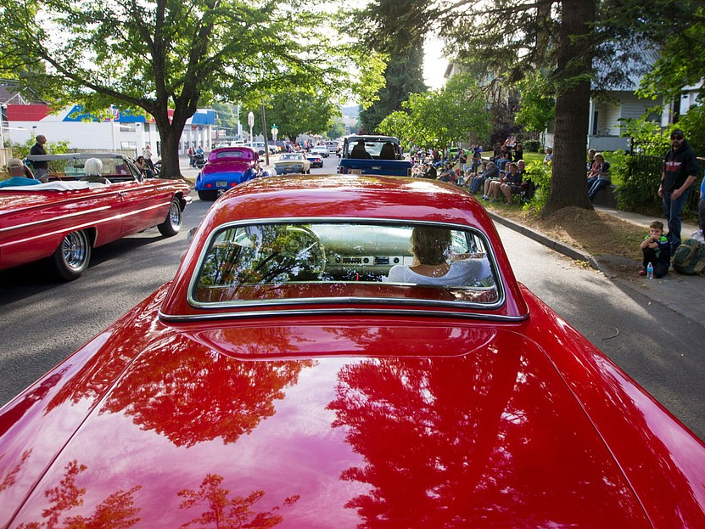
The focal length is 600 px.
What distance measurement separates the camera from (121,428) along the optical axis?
1.67 m

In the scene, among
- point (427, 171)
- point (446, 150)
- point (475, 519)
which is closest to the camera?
point (475, 519)

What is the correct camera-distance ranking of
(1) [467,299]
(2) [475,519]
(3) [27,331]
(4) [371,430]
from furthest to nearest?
1. (3) [27,331]
2. (1) [467,299]
3. (4) [371,430]
4. (2) [475,519]

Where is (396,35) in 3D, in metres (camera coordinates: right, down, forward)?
(0.95, -4.92, 12.81)

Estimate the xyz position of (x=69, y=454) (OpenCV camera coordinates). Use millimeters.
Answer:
(-734, 493, 1571)

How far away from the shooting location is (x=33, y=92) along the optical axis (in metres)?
25.6

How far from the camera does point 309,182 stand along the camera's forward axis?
342 cm

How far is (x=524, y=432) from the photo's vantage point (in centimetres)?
166

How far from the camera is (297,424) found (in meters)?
1.65

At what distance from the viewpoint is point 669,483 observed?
62.5 inches

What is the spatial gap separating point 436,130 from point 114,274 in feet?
66.1

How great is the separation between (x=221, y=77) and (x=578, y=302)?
23.0 metres

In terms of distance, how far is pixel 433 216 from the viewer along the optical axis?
114 inches

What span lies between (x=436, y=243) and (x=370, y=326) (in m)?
0.75

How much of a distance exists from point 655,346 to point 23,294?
6785 mm

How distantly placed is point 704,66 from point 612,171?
453 cm

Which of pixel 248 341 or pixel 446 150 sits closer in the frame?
pixel 248 341

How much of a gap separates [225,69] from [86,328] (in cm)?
2347

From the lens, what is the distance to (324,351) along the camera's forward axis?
7.01 feet

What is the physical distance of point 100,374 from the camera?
2091 millimetres

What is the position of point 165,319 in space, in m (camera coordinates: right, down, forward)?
(-0.78, 0.23, 2.53)

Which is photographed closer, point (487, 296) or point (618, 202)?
point (487, 296)

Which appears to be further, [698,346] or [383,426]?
[698,346]
